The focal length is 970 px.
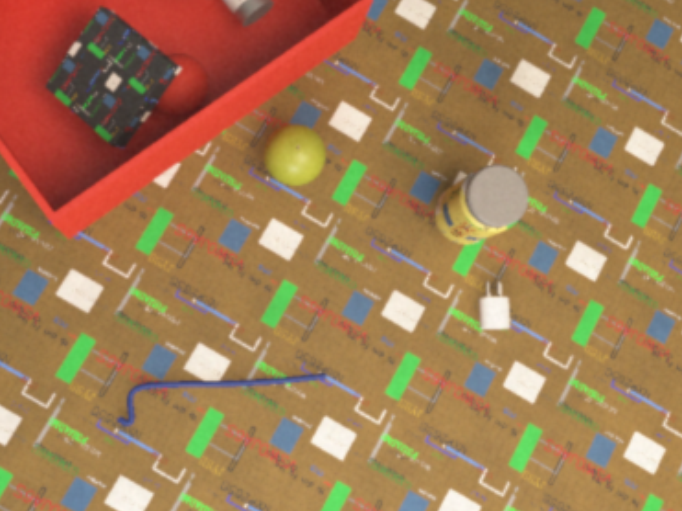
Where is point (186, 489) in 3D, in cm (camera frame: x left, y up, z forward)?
(15.7, -23.7, 100.1)

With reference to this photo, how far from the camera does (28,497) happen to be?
97.9cm

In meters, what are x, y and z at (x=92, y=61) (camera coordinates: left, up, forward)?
(0.250, 0.195, 0.968)

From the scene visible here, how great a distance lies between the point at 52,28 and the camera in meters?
1.028

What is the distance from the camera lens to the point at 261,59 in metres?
1.057

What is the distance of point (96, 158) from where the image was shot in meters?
1.020

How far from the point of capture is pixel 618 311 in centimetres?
108.7

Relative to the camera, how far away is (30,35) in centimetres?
102.4

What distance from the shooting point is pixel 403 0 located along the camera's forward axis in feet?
3.579

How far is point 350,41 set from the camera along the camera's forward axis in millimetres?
1072

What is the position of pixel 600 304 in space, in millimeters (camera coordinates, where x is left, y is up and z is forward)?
(-286, -54, 1085)

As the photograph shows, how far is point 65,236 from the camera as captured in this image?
101.0cm
